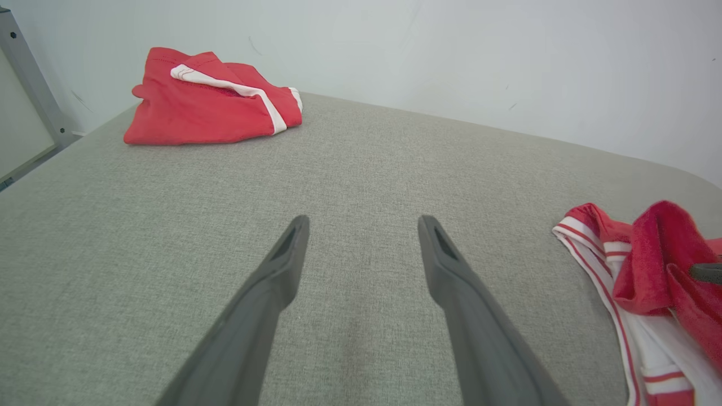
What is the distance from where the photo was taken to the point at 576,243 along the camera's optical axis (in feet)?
0.778

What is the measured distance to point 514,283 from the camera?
20.4 cm

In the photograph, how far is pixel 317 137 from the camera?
308 mm

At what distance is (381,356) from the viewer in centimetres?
16.0

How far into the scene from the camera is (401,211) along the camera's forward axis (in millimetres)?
237

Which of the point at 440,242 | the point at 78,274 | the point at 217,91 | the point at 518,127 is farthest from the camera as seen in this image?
the point at 518,127

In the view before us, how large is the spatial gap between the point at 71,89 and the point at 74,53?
96 millimetres

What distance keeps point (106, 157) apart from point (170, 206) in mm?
110

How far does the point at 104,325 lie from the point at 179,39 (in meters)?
0.605

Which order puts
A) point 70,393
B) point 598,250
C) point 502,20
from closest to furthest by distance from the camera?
point 70,393
point 598,250
point 502,20

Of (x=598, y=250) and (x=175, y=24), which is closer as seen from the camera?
(x=598, y=250)

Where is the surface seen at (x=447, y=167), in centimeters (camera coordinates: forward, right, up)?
(29.9, 9.4, 3.0)

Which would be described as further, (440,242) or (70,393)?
(70,393)

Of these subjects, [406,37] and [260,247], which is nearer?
[260,247]

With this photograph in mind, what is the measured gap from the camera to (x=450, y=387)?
15.5 cm

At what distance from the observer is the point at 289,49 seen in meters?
0.556

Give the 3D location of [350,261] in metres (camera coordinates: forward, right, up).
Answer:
(0.196, -0.008, -0.048)

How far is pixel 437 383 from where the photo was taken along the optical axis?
0.155 m

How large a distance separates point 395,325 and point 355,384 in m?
0.040

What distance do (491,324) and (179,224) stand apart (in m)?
0.213

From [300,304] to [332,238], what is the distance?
0.053 metres

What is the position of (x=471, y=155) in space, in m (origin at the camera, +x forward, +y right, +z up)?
(0.328, 0.131, 0.046)

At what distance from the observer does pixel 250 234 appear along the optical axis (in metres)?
0.201
